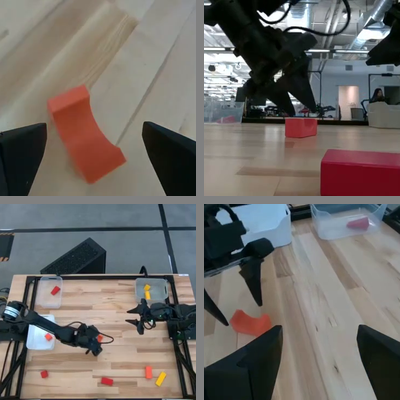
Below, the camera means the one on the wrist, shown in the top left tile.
Wrist image vertical direction from the tool axis for the orange block near (85, 142) ... down
